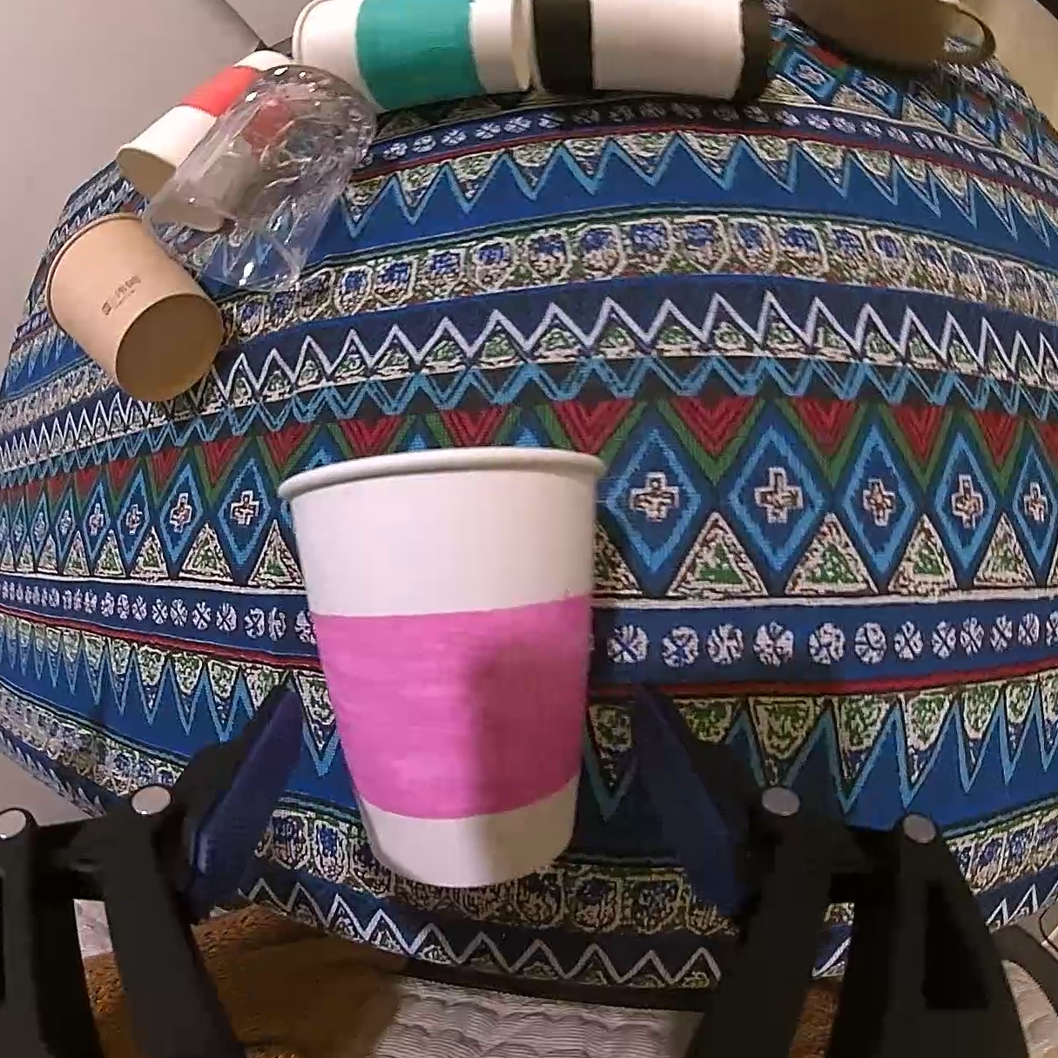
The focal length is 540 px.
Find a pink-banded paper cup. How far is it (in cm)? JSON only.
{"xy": [447, 565], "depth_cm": 9.3}
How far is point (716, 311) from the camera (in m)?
0.142
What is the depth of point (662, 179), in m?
0.148
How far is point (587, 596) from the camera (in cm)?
10.9
